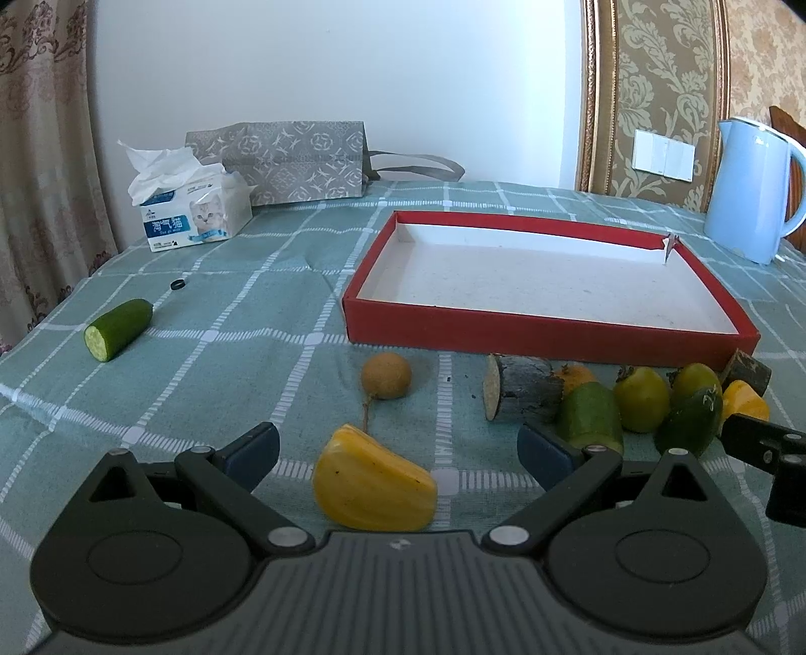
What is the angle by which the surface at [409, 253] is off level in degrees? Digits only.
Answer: 2
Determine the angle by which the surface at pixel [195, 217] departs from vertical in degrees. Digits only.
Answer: 3
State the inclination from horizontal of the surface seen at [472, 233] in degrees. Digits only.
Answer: 63
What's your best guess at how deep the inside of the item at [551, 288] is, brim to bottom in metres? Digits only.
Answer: 0.030
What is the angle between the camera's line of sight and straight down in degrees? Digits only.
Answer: 55
